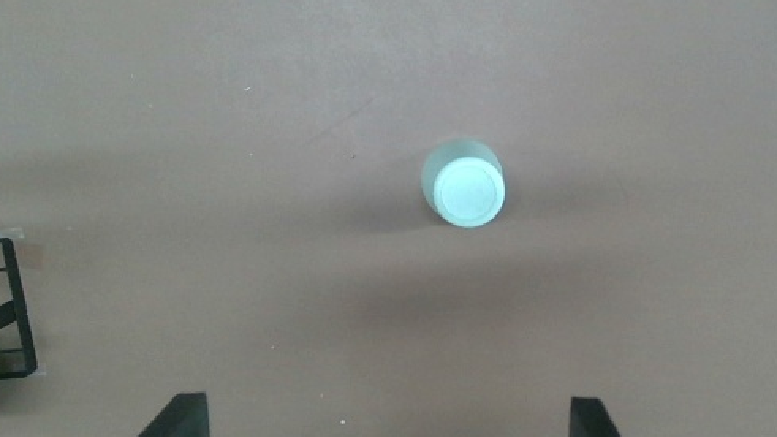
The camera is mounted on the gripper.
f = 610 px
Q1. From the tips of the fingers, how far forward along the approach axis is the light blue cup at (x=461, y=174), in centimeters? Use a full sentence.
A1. The remaining forward travel before the fingers are even with the light blue cup at (x=461, y=174) is 31.7 centimeters.

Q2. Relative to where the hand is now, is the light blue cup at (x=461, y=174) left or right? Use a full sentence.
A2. Relative to the end effector, the light blue cup at (x=461, y=174) falls on the right.

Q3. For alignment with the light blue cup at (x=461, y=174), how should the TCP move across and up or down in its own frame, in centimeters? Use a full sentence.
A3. Move the gripper 3.3 centimeters to the right and 3.4 centimeters up.

